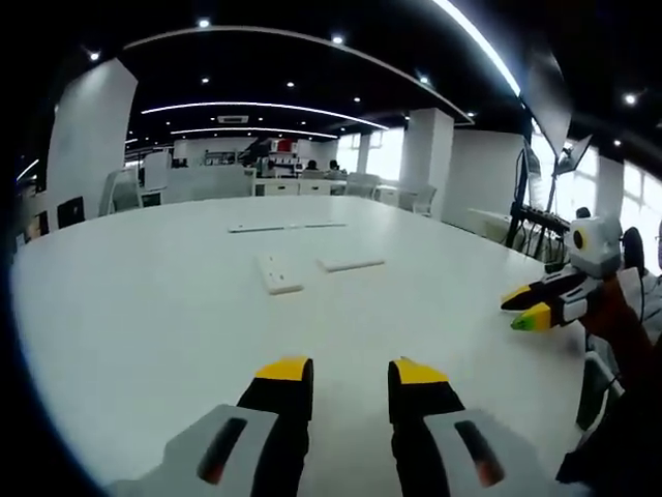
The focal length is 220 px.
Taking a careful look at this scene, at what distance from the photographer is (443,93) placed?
293.5 centimetres

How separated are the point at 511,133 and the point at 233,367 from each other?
228.35 inches

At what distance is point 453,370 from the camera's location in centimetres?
14.8

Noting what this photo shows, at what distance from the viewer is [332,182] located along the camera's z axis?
271.1 cm

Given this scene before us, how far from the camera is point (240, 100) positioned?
11.529 feet

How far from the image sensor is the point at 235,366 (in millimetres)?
134

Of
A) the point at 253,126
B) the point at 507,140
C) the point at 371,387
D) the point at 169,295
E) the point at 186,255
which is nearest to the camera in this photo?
the point at 371,387

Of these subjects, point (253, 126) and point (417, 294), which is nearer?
point (417, 294)

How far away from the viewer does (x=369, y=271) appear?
316 mm

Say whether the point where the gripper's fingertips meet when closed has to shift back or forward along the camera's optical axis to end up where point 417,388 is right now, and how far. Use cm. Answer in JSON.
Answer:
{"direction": "back", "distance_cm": 5.1}

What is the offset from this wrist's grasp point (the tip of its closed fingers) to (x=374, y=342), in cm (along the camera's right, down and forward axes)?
(2.8, 2.3, 5.5)

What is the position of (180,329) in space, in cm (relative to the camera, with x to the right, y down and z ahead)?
(-15.1, 6.6, 15.1)

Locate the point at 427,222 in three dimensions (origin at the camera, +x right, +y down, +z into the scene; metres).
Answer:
(0.305, -0.130, 0.770)

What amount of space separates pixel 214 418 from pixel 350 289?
0.730 feet

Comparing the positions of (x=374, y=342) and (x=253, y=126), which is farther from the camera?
(x=253, y=126)

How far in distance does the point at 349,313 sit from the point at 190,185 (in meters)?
1.143

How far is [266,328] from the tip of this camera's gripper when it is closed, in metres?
0.088

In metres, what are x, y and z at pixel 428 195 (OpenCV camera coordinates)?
(1.424, -1.060, 3.477)

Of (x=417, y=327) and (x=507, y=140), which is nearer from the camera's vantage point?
(x=417, y=327)

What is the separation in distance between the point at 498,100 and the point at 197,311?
4.662 m

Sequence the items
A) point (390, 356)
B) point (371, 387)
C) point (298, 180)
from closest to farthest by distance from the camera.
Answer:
point (371, 387) → point (390, 356) → point (298, 180)

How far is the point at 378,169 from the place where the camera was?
601.1 centimetres

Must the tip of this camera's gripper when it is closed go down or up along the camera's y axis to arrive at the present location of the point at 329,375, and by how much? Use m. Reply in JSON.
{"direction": "down", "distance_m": 0.035}

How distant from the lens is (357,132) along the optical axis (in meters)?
5.975

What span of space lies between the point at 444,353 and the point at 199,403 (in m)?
0.197

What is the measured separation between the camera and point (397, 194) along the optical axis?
10.469ft

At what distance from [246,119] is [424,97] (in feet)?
15.231
